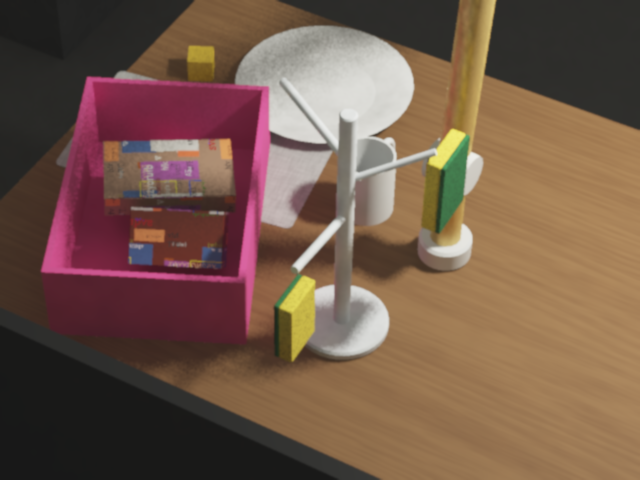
1. Not the pixel distance, the real one: how far is the box at column 178, row 237 from the sponge at column 445, row 181? I need it in centimeters.
40
2. Give me the depth of the box at column 178, row 237. I need it in centimeters.
230
3. Judge whether the mug at column 376, row 187 lies more than 600 cm away from the camera. Answer yes or no.
no
4. distance from camera to the surface at column 511, row 117? I need it in centimeters.
259
5. Looking at this photo, is the surface at column 226, row 415 or the sponge at column 445, row 181 farther from where the picture was taken?
sponge at column 445, row 181
6. depth of the surface at column 551, row 195
I need it in centimeters.
248
7. Estimate depth: the surface at column 186, row 337. I need it in centimeters.
227
8. Where along the depth axis is the surface at column 180, row 209, counting from the camera? I need it in centimeters.
235
